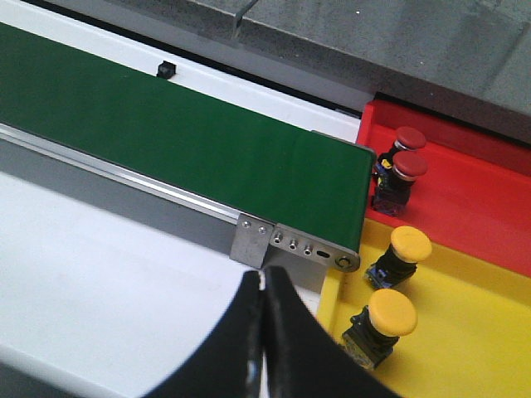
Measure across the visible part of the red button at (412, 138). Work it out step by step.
True span ~ 3.7 cm
Endpoints: (396, 130), (425, 145)
Apparent span = sqrt((425 - 396)**2 + (145 - 130)**2) = 33 px
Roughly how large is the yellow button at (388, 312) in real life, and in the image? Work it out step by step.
True span ~ 3.6 cm
Endpoints: (368, 312), (416, 312)
Apparent span = 416 - 368 = 48 px
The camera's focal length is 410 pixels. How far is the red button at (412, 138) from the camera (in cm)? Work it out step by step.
Depth = focal length * true span / apparent span = 410 * 3.7 / 33 = 46.0 cm
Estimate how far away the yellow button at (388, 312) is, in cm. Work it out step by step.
Depth = focal length * true span / apparent span = 410 * 3.6 / 48 = 30.8 cm
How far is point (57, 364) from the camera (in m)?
0.313
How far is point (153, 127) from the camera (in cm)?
41.7
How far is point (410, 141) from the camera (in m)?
0.476
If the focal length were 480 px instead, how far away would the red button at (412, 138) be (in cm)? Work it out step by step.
Depth = focal length * true span / apparent span = 480 * 3.7 / 33 = 53.8 cm
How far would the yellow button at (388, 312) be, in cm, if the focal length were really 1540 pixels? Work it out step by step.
Depth = focal length * true span / apparent span = 1540 * 3.6 / 48 = 115.5 cm
